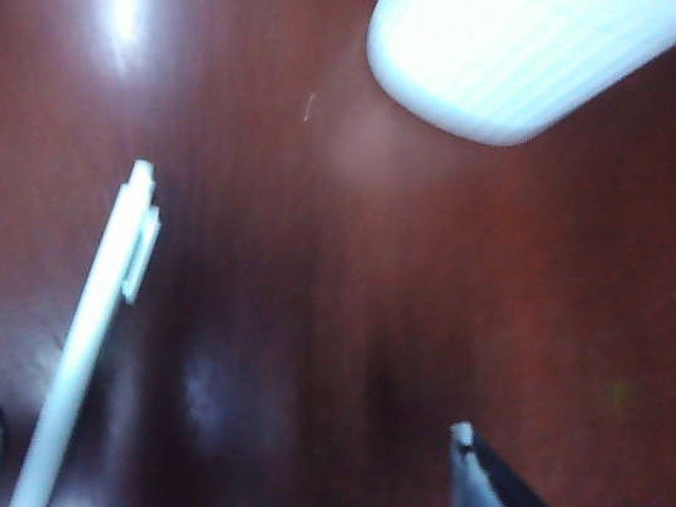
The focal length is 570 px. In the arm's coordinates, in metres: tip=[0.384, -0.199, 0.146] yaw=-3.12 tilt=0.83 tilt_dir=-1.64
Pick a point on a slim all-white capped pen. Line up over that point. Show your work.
Slim all-white capped pen: pixel (92, 331)
Going straight down, the gripper lands at: (221, 416)
Gap right in the picture ≈ -0.039 m
Gap up in the picture ≈ 0.024 m
Picture right, in the arm's axes = (cos(yaw), sin(yaw)) = (cos(-3.12), sin(-3.12)) = (-1.000, -0.022)
Picture up, in the arm's axes = (-sin(yaw), cos(yaw)) = (0.022, -1.000)
Move = gap right × picture right + gap up × picture up = -0.039 × (-1.000, -0.022) + 0.024 × (0.022, -1.000) = (0.040, -0.023) m
Goal = tip + move = (0.384, -0.199) + (0.040, -0.023) = (0.424, -0.222) m
Length of the move = √(0.040² + (-0.023)²) = 0.046 m
Lined up before moving (within 0.02 m)? 0.046 ≥ 0.02, so no
